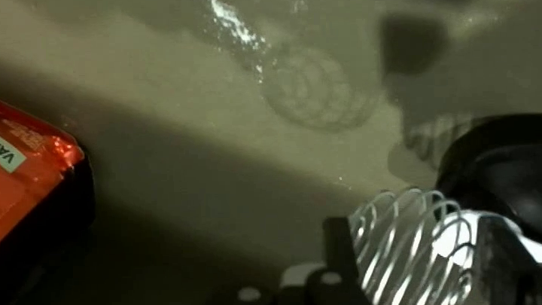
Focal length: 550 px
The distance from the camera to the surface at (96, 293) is 18 in.
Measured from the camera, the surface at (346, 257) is 5 in away.
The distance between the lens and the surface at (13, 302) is 16 in.
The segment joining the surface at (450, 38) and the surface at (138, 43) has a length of 6 in.
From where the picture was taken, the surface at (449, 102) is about 9 in away.
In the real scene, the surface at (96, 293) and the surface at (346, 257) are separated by 14 in, point to point.
